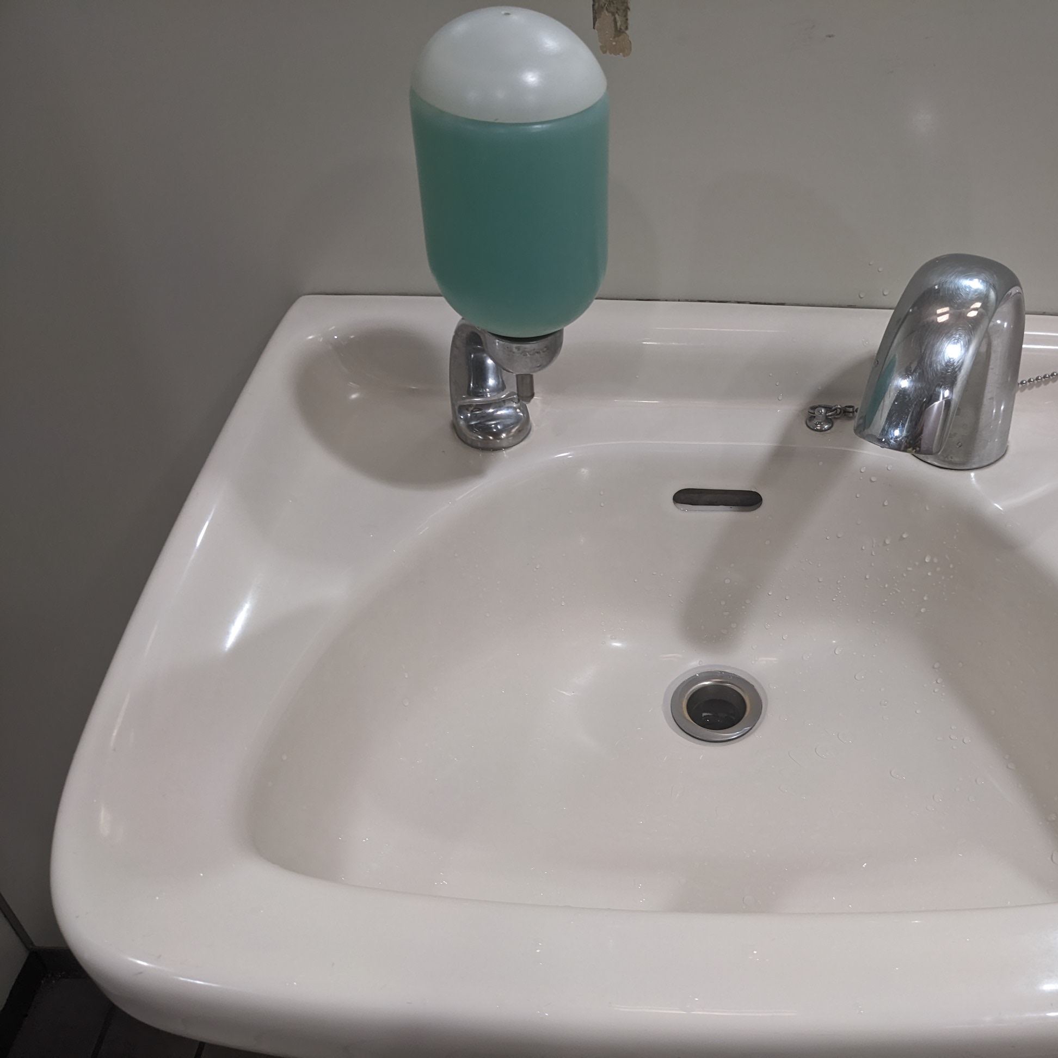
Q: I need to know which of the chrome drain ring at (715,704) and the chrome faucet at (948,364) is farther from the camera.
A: chrome drain ring
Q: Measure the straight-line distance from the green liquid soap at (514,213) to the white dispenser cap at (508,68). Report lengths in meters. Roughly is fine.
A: 0.06
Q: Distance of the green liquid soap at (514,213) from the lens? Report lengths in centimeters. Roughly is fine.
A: 60
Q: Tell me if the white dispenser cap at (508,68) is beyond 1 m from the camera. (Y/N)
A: N.
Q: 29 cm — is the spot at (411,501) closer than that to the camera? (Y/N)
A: N.
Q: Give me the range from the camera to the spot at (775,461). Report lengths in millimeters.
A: 755
